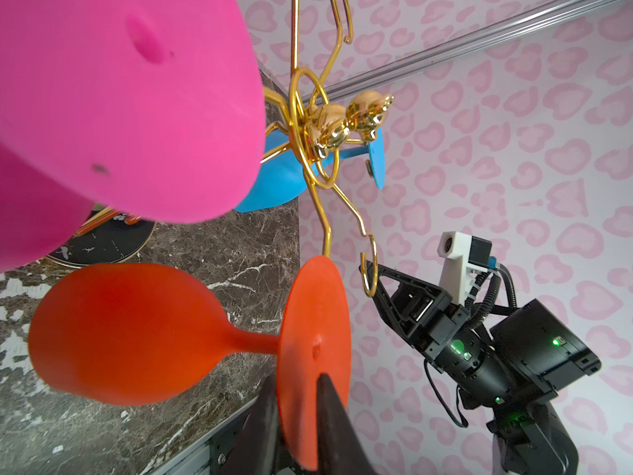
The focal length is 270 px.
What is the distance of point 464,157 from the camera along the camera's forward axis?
27.19 inches

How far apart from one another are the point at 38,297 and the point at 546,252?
866 mm

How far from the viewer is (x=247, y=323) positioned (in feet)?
1.739

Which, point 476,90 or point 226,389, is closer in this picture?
point 226,389

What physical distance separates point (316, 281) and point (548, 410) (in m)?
0.354

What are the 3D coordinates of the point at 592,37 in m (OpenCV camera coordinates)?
(0.574, -0.390, 0.605)

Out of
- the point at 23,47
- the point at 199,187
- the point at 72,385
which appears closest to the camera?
the point at 23,47

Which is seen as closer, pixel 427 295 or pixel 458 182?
pixel 427 295

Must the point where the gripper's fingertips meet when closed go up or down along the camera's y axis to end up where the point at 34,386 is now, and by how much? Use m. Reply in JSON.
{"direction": "down", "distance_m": 0.085}

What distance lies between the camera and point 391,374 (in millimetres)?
731

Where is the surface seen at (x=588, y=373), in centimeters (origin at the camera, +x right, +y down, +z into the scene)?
(26.6, 12.4, 28.4)

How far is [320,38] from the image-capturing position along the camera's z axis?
2.078ft

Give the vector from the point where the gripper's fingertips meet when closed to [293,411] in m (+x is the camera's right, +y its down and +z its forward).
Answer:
(0.000, 0.002, -0.007)

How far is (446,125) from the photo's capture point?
27.91 inches

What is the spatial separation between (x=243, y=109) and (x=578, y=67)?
84.1 cm

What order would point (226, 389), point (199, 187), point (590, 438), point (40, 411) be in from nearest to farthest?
point (199, 187)
point (40, 411)
point (226, 389)
point (590, 438)

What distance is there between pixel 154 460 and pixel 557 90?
3.221 feet

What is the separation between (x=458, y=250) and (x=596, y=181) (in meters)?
0.506

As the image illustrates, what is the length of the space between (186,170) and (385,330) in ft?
2.500

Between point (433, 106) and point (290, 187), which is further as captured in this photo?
point (433, 106)

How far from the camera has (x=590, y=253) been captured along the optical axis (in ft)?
1.955

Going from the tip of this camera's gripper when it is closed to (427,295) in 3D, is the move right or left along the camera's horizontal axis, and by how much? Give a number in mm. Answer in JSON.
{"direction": "right", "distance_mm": 128}

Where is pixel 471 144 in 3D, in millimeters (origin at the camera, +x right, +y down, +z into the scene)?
(378, -213, 686)

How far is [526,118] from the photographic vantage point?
0.646 m

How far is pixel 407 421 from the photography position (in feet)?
2.319

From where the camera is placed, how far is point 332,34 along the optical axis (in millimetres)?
628

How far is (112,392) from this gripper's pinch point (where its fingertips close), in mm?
109
